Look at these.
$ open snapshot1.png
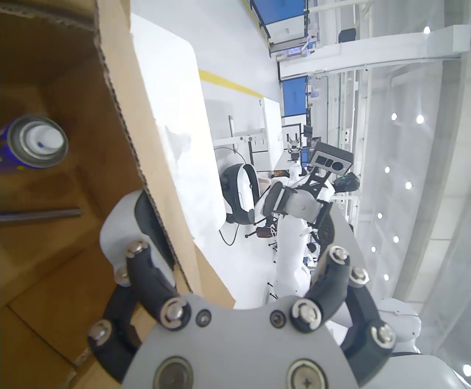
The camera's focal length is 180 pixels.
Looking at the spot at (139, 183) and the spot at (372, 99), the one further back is the spot at (372, 99).
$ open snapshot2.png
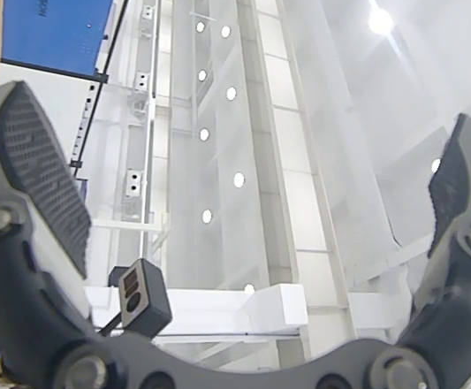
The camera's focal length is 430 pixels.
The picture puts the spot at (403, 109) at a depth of 471.2 cm.
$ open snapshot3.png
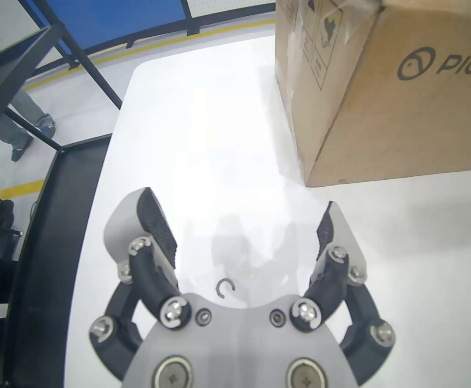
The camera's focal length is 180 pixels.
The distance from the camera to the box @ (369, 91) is 9.6 cm.
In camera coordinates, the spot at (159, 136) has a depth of 27.6 cm.
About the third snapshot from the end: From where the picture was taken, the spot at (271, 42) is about 449.3 cm away.
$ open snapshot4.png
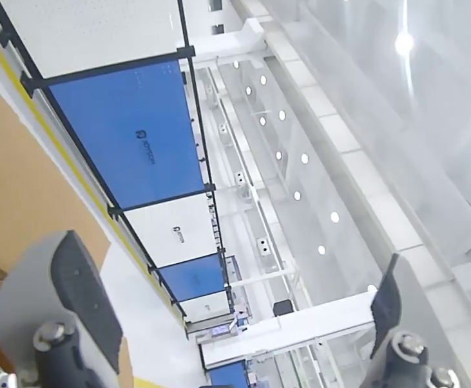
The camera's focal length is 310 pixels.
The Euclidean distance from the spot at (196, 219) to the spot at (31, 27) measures 229.7 cm.
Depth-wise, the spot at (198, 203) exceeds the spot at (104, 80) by 120.1 cm.
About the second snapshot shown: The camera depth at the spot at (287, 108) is 579.5 cm.
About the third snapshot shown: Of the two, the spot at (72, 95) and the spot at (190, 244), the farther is the spot at (72, 95).
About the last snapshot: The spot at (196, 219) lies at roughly 365.8 cm from the camera.
